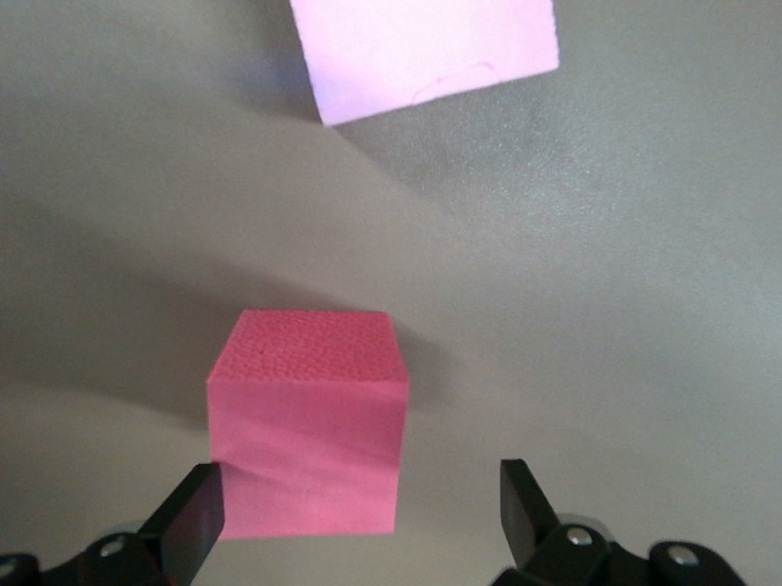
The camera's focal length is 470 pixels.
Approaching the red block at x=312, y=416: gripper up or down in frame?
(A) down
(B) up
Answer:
B
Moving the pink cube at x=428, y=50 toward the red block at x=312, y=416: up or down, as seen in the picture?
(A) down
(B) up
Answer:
A
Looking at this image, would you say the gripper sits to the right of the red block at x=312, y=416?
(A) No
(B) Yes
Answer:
B
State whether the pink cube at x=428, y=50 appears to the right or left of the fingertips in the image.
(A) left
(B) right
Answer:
B
